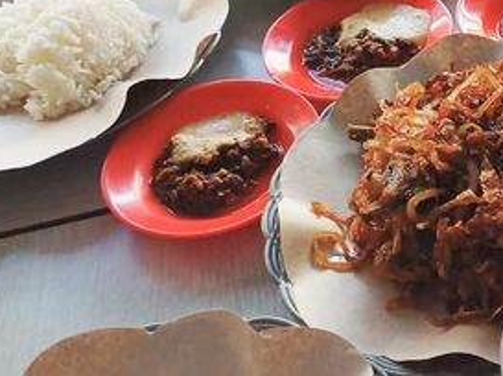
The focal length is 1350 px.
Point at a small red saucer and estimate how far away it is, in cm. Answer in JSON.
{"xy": [163, 128], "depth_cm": 76.9}
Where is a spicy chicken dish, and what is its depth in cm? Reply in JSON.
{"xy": [492, 187], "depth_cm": 64.1}
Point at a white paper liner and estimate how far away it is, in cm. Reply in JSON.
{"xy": [343, 166], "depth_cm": 70.6}
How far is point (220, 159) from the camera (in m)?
0.73
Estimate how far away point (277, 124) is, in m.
0.77
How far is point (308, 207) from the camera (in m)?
0.68
